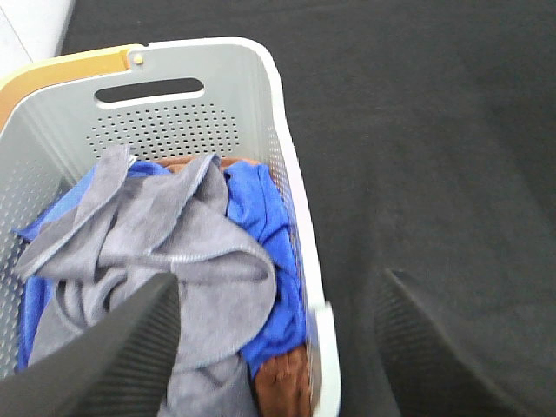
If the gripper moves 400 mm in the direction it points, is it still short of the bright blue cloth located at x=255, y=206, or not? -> No.
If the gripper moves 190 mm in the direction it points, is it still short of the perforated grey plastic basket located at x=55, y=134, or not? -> Yes.
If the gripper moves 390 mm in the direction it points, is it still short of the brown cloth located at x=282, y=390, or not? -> No.
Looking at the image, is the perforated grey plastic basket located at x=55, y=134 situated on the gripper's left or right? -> Left.
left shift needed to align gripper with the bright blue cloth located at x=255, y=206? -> Yes.
